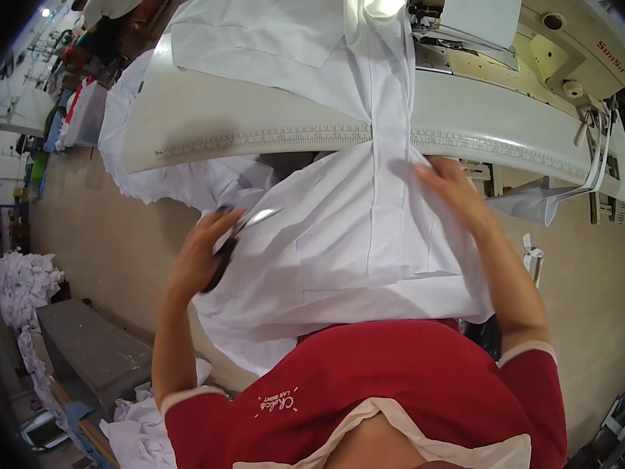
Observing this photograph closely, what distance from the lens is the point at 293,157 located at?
0.69m

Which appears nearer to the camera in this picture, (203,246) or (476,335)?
(203,246)

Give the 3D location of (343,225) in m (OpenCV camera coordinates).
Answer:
(0.047, -0.014, 0.361)

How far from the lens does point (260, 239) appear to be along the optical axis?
0.42m

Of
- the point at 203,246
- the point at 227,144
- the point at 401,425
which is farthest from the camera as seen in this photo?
the point at 227,144

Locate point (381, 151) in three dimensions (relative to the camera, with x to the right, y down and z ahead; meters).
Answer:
(0.091, -0.111, 0.299)

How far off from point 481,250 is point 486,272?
0.04 meters

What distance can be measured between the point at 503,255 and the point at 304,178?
0.31 m

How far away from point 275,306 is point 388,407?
264mm

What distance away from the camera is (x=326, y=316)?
1.021 feet

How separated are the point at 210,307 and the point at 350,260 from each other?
343 millimetres

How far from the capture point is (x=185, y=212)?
3.919 ft

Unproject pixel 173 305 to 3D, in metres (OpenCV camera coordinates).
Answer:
(-0.184, 0.091, 0.269)

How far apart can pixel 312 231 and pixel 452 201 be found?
0.682 feet

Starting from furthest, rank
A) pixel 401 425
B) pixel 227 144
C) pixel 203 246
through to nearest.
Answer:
pixel 227 144, pixel 203 246, pixel 401 425

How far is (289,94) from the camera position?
29.7 cm

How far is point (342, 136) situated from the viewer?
30.2cm

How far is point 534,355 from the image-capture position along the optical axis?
0.566 feet

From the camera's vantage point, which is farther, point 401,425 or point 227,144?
point 227,144

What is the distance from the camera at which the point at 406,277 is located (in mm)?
317

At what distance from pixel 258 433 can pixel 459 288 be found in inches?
13.18

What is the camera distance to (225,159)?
0.64 m

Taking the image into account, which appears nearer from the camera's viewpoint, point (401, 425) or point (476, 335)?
point (401, 425)
